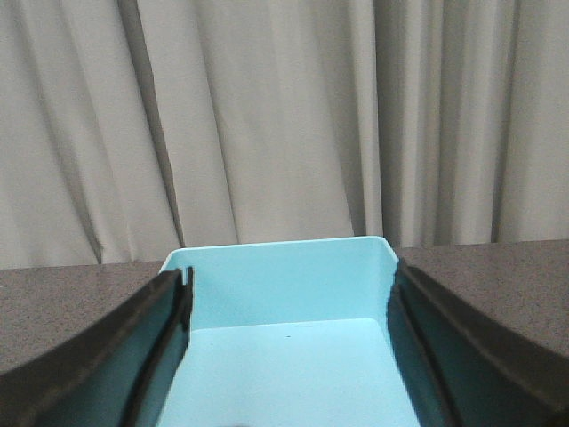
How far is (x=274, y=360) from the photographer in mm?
449

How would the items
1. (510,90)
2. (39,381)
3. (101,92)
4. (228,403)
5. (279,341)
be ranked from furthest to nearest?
(510,90) → (101,92) → (279,341) → (228,403) → (39,381)

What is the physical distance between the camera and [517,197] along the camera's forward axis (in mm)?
692

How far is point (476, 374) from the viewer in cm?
7.4

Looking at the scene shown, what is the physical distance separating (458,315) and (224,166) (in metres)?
0.603

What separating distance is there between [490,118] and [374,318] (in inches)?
13.86

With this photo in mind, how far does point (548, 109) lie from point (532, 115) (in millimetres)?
22

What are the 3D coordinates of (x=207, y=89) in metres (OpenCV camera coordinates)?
(-0.111, -0.150, 0.627)

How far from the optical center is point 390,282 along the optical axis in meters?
0.439

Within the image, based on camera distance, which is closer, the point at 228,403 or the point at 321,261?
the point at 228,403

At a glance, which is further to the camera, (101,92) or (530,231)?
(530,231)

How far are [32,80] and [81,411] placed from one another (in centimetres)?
68.2

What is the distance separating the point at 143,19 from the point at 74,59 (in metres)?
0.124

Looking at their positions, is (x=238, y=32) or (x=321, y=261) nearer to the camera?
(x=321, y=261)

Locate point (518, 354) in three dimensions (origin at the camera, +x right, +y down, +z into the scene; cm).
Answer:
(3.8, 2.6, 7.1)

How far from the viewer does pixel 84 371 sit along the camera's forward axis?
68 millimetres

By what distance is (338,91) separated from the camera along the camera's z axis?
64.5cm

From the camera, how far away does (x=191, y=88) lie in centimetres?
61.4

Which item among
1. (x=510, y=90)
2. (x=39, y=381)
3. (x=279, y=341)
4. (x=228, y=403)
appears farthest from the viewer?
(x=510, y=90)

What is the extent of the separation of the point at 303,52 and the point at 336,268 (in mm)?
303

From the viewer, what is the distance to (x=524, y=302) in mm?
527

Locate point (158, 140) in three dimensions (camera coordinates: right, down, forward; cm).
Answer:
(-19.1, -8.1, 65.9)

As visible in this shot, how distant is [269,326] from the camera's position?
1.657 feet
